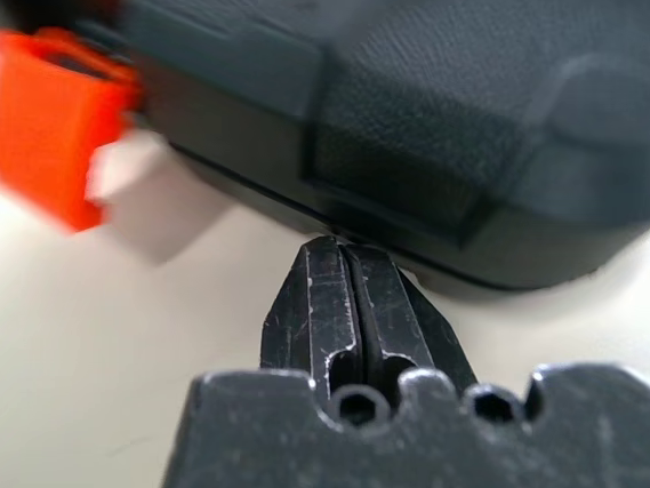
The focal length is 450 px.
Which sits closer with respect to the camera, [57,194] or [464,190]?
[464,190]

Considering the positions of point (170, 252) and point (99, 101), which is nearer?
point (99, 101)

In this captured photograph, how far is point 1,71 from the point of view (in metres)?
0.086

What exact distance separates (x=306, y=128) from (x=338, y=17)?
0.018m

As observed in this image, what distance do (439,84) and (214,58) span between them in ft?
0.124

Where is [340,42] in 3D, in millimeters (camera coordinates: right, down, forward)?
(3, -31, 70)

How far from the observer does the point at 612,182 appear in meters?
0.072

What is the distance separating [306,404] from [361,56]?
51mm

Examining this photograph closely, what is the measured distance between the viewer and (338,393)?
55mm

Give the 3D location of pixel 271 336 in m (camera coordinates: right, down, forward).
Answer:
(-0.008, 0.014, 0.068)

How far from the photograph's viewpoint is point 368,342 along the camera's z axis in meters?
0.065

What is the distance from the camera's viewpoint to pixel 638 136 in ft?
0.230

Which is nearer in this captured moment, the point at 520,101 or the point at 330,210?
the point at 520,101

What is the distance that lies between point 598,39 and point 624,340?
6.8 centimetres

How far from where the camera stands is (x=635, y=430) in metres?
0.048

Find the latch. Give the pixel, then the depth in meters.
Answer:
(45, 124), 0.090 meters

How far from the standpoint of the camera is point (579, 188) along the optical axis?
0.233ft

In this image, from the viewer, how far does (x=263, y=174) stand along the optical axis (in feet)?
0.301
